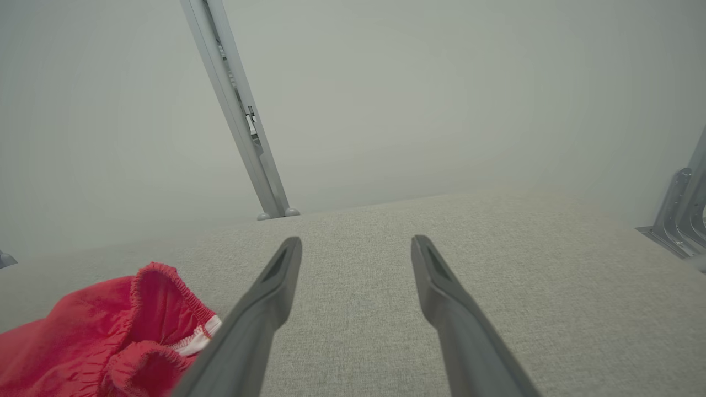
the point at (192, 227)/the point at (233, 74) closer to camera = The point at (233, 74)
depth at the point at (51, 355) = 15.8 cm
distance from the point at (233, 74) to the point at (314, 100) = 17.4 cm
